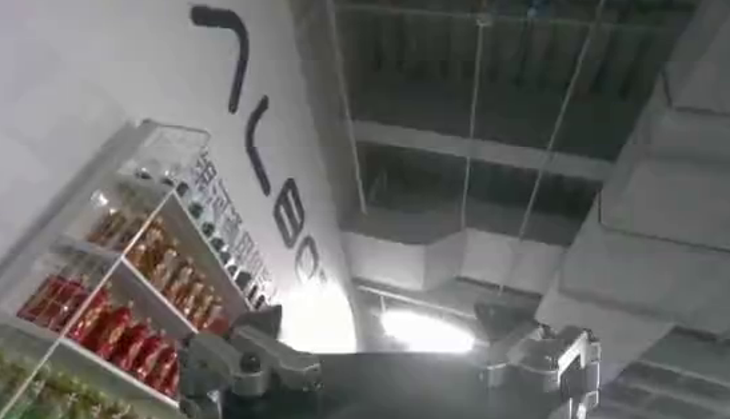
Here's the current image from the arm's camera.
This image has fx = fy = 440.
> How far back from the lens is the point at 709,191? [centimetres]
286cm
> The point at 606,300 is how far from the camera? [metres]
4.30m
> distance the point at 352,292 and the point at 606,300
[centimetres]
333cm
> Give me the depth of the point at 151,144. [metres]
2.02m
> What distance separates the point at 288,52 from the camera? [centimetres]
311cm
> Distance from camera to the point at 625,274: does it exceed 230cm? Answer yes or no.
Yes
